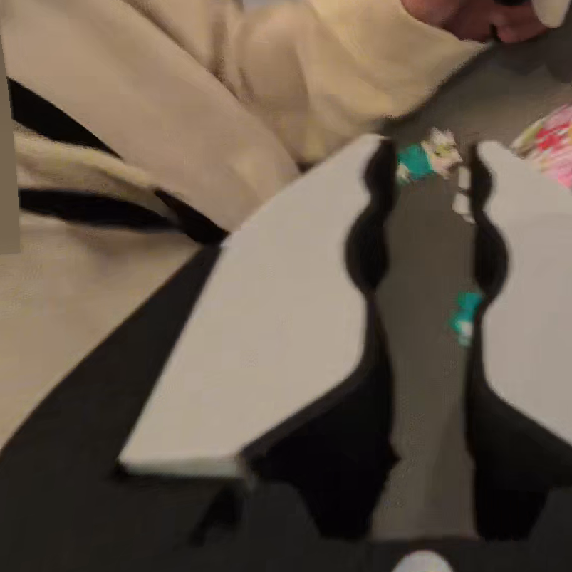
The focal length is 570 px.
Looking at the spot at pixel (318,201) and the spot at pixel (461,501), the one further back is the spot at pixel (461,501).
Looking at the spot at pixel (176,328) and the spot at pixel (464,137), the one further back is the spot at pixel (464,137).
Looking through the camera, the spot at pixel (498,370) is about 7 cm away.
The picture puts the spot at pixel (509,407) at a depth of 7 cm.
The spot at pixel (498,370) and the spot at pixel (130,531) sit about 4 cm from each other.
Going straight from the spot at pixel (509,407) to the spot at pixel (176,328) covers 5 cm.
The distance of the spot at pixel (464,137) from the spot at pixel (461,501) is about 23 cm.
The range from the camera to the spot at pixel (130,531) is 7 cm.
